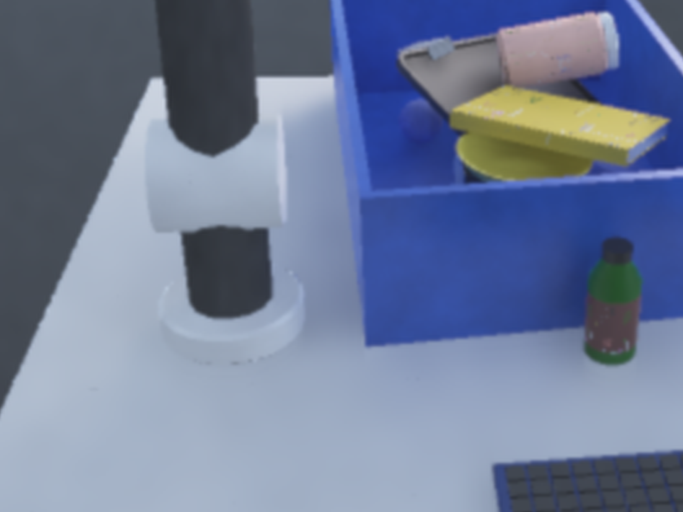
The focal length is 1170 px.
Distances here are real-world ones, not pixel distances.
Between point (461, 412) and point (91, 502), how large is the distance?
322 millimetres

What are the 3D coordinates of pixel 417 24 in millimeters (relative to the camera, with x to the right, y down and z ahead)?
(105, -323, 1618)

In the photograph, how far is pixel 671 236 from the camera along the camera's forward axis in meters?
1.129

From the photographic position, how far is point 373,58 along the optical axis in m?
1.643

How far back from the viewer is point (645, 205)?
1.108 metres

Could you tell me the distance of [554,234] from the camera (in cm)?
111.9

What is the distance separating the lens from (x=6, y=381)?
245.7 cm

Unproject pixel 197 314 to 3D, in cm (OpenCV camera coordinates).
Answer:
(-13.6, 5.4, 118.1)

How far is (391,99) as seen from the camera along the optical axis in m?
1.651

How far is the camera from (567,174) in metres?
1.269

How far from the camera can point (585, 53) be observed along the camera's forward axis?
1388 mm

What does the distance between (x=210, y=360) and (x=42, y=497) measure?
7.88 inches
